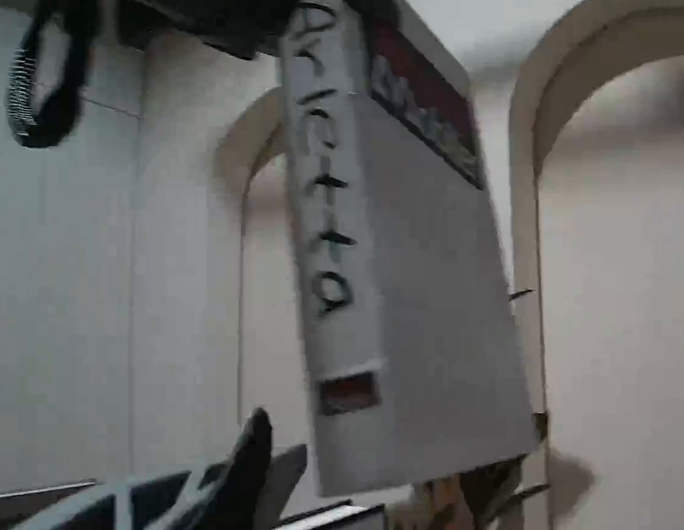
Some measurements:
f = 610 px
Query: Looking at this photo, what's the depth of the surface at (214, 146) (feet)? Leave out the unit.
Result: 8.2
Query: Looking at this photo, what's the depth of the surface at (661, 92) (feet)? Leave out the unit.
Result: 5.3
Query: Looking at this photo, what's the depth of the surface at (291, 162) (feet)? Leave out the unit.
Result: 0.9
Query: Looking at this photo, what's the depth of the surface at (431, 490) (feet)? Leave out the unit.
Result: 5.3
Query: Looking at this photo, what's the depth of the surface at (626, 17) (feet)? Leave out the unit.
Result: 5.6
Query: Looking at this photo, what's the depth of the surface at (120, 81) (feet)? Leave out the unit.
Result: 9.0
